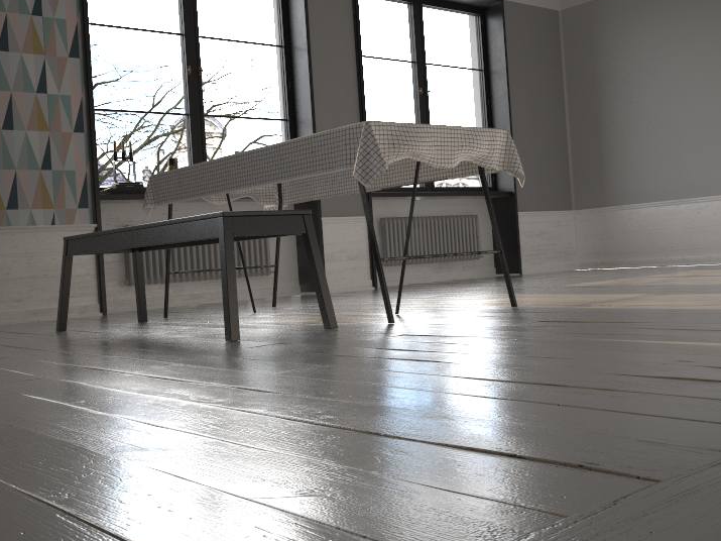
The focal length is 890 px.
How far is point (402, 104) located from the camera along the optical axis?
4909 centimetres

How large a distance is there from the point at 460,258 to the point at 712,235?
2.22 metres

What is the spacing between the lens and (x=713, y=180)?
7774 mm

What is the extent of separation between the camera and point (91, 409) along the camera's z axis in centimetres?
176

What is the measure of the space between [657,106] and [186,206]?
14.6 feet

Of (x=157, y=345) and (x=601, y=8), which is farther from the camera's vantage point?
(x=601, y=8)

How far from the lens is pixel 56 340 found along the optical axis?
3772mm

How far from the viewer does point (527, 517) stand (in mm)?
859

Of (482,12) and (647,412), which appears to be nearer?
(647,412)

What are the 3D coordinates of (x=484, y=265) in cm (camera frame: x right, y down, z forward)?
(119, -4, 854)

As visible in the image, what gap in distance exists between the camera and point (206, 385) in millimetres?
2015

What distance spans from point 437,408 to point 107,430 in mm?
555

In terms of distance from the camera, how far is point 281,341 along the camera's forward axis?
9.74ft

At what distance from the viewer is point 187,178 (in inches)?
179

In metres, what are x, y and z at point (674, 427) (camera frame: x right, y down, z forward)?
(0.43, 0.22, 1.23)

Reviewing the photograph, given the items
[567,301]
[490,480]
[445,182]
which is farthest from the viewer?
[445,182]

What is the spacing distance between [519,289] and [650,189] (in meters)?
3.31

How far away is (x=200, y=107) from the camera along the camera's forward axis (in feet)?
21.6

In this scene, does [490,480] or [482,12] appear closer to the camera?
[490,480]

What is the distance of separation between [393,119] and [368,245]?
42185 mm

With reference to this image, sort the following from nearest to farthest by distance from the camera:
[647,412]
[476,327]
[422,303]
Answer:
1. [647,412]
2. [476,327]
3. [422,303]

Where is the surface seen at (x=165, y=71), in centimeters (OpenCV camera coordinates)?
(-879, -900, 4017)

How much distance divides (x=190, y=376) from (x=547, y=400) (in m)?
0.99
